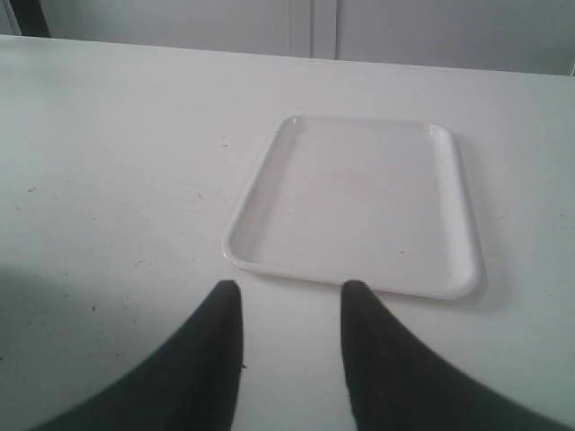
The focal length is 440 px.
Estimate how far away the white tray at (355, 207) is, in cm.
38.0
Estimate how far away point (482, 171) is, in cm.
41.9
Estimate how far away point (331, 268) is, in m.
0.325
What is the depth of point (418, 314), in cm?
29.2
